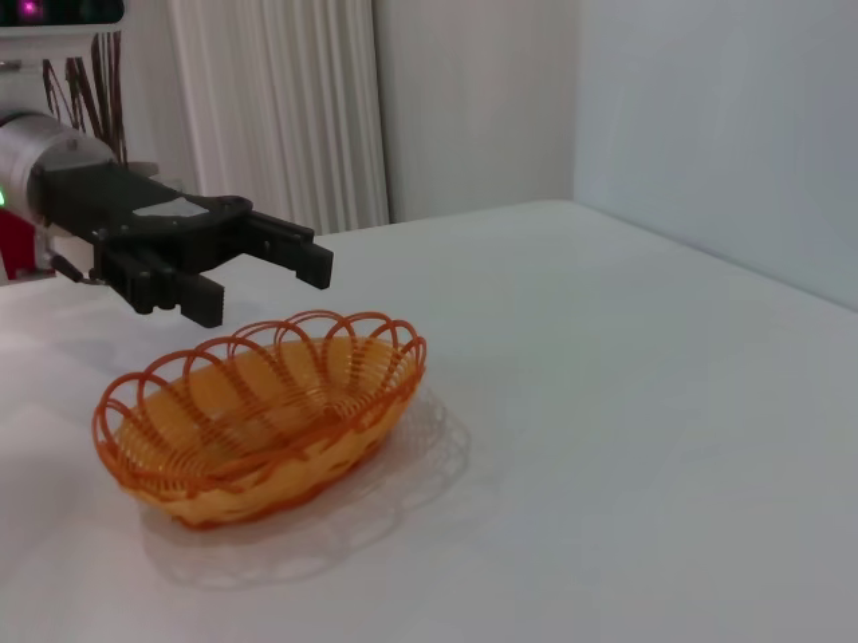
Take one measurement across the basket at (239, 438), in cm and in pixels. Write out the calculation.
Real size ≈ 16.5 cm
Edges: (112, 472), (424, 362)
Size in the image = √((424 − 112)² + (472 − 362)²) = 331 px
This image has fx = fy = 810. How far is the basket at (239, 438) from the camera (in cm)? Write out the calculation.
Depth = focal length × real size ÷ size in the image = 810 × 16.5 ÷ 331 = 40.4 cm
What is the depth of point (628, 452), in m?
0.43
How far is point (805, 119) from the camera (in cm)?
59.1
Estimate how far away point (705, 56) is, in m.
0.68
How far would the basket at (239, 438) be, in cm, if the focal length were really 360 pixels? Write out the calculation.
Depth = focal length × real size ÷ size in the image = 360 × 16.5 ÷ 331 = 17.9 cm
